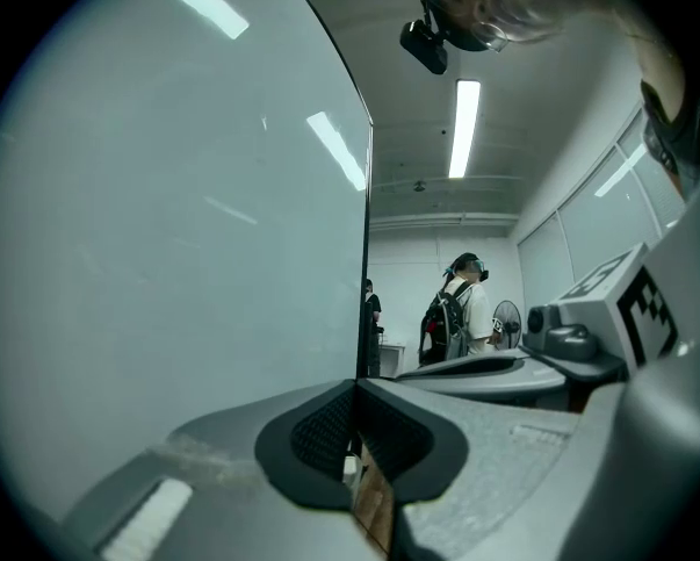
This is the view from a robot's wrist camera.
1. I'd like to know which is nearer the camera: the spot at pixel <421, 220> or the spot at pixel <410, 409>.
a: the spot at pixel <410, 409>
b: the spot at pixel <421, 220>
a
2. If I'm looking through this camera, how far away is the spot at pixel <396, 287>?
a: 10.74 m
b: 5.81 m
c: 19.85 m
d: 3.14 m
d
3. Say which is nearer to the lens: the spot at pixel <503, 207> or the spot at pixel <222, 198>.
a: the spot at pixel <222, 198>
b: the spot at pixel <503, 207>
a
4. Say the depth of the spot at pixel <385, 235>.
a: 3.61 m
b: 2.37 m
a
